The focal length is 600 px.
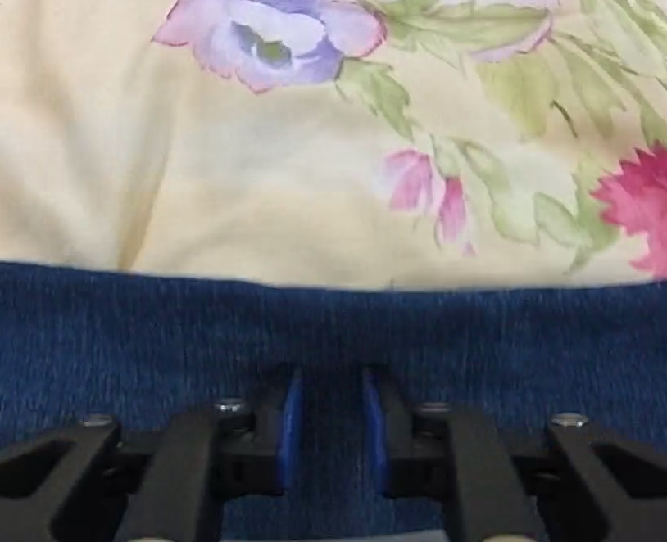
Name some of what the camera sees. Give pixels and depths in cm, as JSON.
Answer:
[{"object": "floral bedspread", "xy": [339, 7], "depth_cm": 21.2}, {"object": "pants", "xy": [11, 336], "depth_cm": 13.3}]

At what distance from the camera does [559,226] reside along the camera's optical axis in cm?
17.0

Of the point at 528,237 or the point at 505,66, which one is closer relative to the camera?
the point at 528,237

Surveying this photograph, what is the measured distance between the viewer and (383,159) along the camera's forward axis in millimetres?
180

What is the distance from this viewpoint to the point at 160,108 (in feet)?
0.61

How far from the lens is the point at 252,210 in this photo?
17.2 centimetres

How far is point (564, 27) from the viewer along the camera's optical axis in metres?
0.20

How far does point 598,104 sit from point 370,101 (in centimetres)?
7.8

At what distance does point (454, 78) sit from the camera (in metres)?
0.20

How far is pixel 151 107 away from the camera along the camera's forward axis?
187 mm

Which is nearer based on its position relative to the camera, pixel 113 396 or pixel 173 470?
pixel 173 470

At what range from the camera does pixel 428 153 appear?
182 millimetres

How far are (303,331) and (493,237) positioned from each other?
0.218 feet

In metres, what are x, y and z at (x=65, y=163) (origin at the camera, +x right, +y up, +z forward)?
(-0.084, 0.033, 0.179)

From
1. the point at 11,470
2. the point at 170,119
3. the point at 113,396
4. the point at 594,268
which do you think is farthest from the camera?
the point at 170,119

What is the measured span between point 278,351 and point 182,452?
0.05 m

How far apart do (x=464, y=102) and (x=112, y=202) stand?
114 mm

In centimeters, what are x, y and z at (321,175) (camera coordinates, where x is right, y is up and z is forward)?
(-0.3, 2.8, 17.7)
